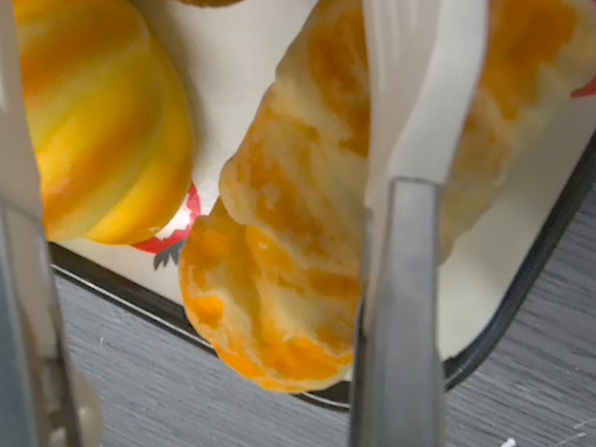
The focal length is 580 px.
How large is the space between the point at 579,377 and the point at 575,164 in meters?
0.07

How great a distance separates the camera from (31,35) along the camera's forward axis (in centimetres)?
12.9

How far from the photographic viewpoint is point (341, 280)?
0.451 feet

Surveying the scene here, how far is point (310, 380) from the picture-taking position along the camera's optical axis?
149 mm

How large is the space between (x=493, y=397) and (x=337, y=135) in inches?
4.21

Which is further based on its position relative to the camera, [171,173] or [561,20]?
[171,173]

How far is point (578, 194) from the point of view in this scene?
0.521 feet

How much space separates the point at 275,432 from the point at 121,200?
0.325 ft

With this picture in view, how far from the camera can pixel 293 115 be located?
0.13 m

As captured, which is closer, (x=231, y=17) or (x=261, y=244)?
(x=261, y=244)

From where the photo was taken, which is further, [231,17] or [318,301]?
[231,17]

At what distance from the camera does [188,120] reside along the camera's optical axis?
166mm

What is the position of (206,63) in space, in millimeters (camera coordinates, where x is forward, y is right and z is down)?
(169, -29, -45)

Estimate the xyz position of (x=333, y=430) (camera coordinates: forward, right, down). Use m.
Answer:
(0.204, 0.010, 0.065)

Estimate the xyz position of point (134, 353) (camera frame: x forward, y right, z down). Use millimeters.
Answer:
(205, -60, 43)

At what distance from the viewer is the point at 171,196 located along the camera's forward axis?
0.16 m

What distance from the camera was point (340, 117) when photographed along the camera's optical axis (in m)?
0.13

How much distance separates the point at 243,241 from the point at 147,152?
0.04m

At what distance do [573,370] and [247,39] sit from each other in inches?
5.29

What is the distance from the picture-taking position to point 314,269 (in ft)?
0.45

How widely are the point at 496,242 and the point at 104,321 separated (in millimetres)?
131
